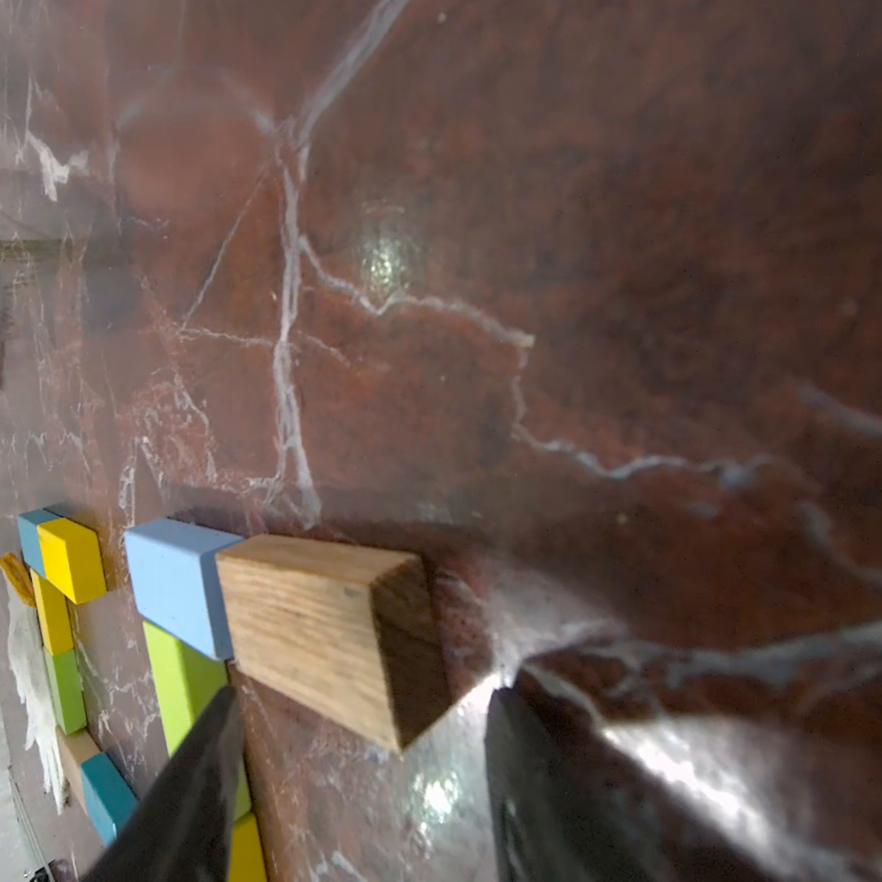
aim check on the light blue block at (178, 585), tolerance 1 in no
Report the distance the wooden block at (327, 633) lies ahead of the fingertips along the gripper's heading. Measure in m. 0.015 m from the fingertips.
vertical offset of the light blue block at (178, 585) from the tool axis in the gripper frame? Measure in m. You'd move 0.031 m down.
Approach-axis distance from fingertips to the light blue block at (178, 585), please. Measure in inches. The light blue block at (178, 585): 2.3 in.
